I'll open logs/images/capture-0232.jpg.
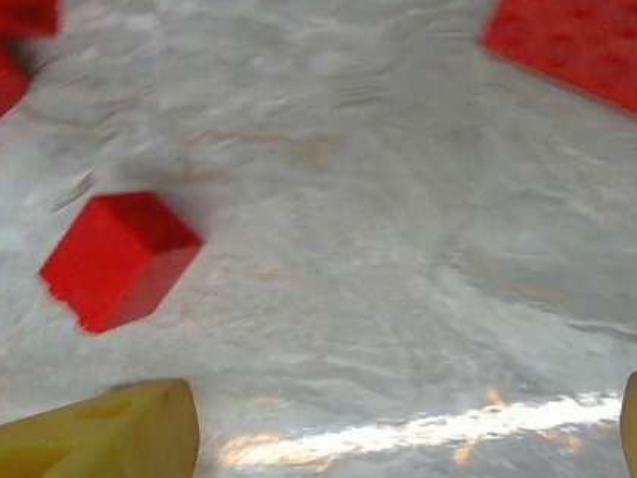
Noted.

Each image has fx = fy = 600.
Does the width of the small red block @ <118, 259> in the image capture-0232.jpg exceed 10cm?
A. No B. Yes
A
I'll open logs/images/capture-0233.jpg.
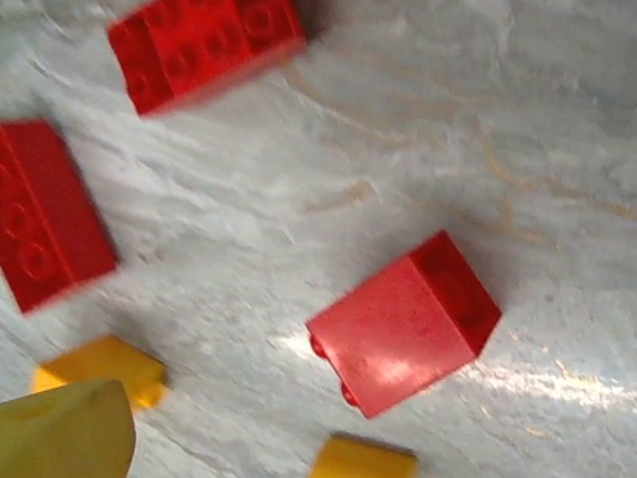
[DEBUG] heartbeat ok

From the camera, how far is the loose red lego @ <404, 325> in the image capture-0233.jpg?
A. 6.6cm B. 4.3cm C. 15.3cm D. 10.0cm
C
